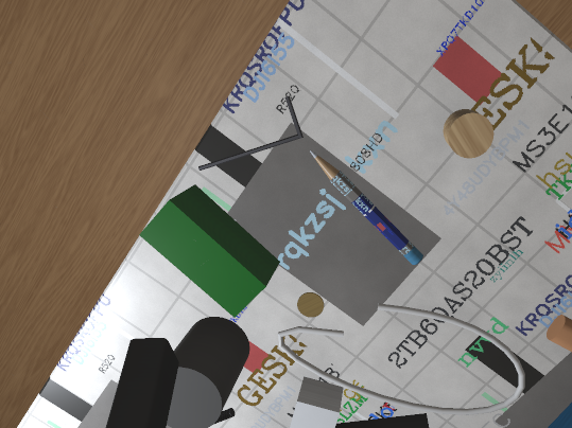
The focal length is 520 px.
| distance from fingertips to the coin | 28cm |
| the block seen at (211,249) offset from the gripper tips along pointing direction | 17cm |
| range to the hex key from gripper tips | 27cm |
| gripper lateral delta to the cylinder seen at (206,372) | left: 10cm |
